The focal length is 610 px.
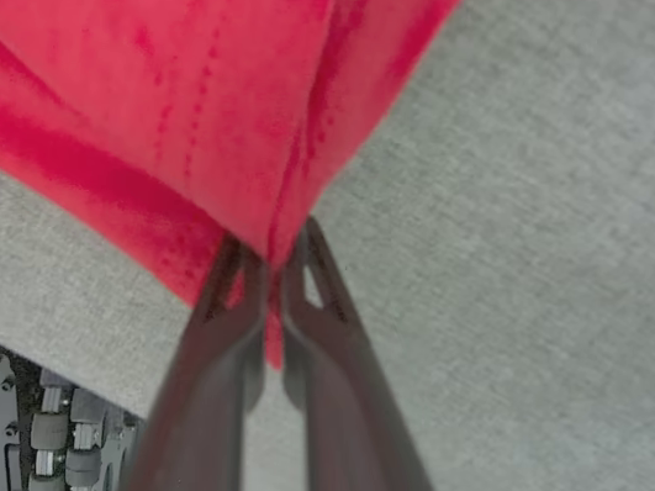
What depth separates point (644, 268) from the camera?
0.468ft

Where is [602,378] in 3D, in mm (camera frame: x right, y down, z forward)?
(65, 31, 154)

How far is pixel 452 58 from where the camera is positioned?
12.1 cm

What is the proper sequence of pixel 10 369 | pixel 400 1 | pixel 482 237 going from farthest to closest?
pixel 10 369
pixel 482 237
pixel 400 1

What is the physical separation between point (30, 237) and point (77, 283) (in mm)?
16

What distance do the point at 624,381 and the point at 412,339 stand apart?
0.171ft

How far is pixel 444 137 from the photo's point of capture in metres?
0.127

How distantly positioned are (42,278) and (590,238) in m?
0.129

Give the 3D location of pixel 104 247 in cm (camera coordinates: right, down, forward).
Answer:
(-5.4, 0.0, 14.2)

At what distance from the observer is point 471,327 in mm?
147

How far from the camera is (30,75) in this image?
11.5 centimetres

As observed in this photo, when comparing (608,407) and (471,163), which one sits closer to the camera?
(471,163)

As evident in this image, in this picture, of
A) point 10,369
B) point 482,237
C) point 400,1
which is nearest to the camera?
point 400,1

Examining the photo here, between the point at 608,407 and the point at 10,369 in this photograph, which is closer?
the point at 608,407

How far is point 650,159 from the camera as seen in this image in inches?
5.19

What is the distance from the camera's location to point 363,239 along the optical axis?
0.137 meters

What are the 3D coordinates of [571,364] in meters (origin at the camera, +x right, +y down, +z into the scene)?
(0.057, 0.028, 0.152)

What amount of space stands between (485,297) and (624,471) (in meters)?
0.065

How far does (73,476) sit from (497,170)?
346 mm

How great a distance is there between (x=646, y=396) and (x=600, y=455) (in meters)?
0.020

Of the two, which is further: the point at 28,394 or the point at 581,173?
the point at 28,394

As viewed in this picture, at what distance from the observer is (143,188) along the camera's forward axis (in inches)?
4.93

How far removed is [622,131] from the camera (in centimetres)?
12.9
